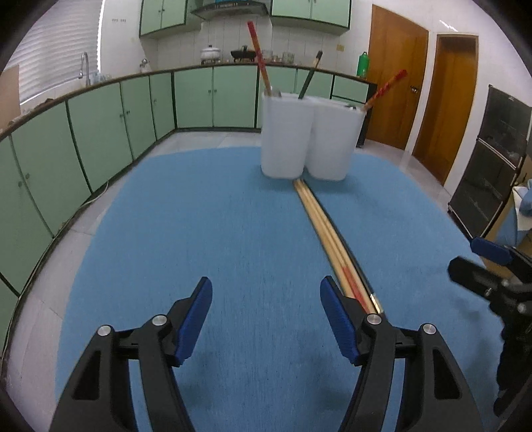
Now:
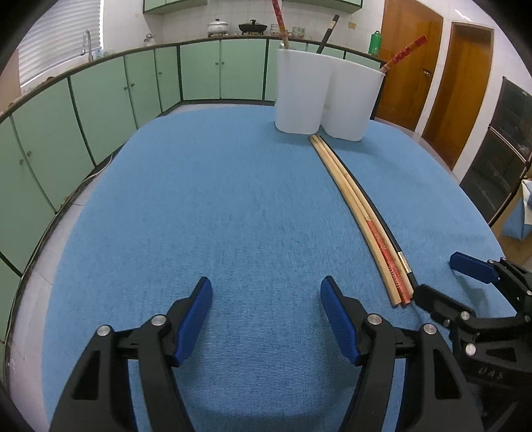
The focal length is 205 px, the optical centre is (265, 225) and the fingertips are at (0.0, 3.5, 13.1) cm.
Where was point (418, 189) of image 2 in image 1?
[399, 224]
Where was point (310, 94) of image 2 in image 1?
[293, 141]
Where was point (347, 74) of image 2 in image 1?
[329, 118]
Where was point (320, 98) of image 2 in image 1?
[302, 144]
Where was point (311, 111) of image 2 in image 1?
[294, 157]
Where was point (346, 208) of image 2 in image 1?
[324, 255]
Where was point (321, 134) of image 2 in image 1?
[305, 177]
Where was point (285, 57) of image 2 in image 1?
[268, 106]
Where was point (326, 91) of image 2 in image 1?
[308, 136]
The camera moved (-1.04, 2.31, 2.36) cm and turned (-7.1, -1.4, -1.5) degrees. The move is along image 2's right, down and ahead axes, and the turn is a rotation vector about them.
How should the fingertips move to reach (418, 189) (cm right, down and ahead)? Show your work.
In image 1: (399, 224)
Lens distortion: too large to triangulate
Depth ~ 21.2 cm
Right of the camera ~ 20.2 cm
Down from the camera ~ -4.8 cm
From the fingertips = (right, down, depth) - fingertips = (20.2, -4.8, 21.2) - (0.0, 3.5, 13.1) = (20.2, -8.3, 8.1) cm
If I closed now, would that point be between the fingertips? no
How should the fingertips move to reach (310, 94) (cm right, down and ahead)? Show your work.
In image 1: (293, 141)
Lens distortion: too large to triangulate
Depth ~ 22.0 cm
Right of the camera ~ 5.8 cm
Down from the camera ~ -16.9 cm
From the fingertips = (right, down, depth) - fingertips = (5.8, -16.9, 22.0) - (0.0, 3.5, 13.1) = (5.8, -20.4, 8.9) cm
If I closed now, would that point be between the fingertips? no
